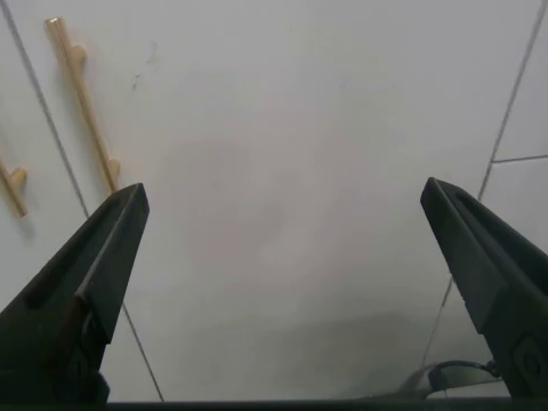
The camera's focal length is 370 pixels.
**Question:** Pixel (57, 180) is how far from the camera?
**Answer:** 31 cm.

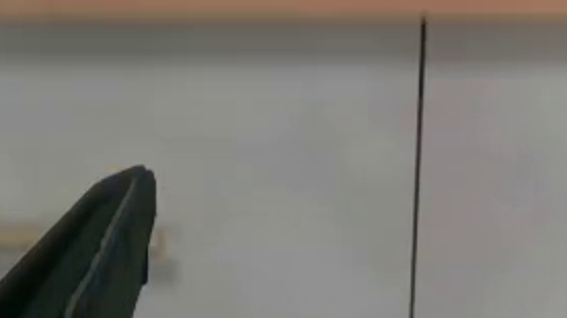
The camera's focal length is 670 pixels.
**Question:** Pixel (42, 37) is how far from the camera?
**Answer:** 34 cm.

